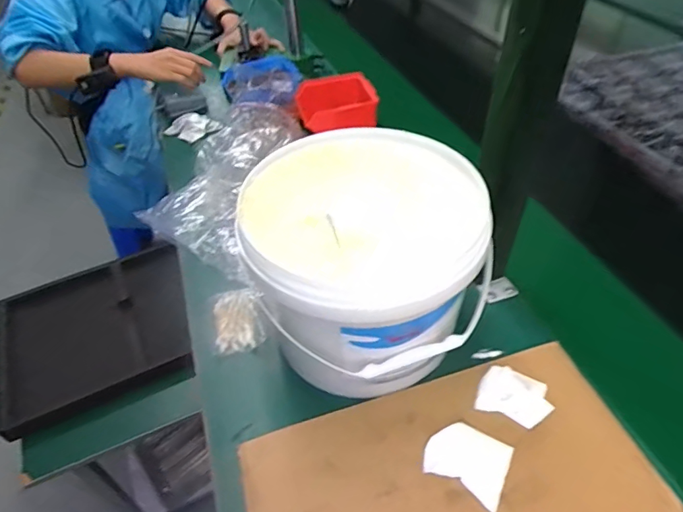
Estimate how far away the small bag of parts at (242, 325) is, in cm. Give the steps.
Edges: (239, 288), (239, 352)
True span ≈ 7.6 cm
Span in the image = 352 - 288 = 64 px
Focal length ≈ 470 px
Distance = focal length · true span / span in the image = 470 · 7.6 / 64 = 55.8 cm
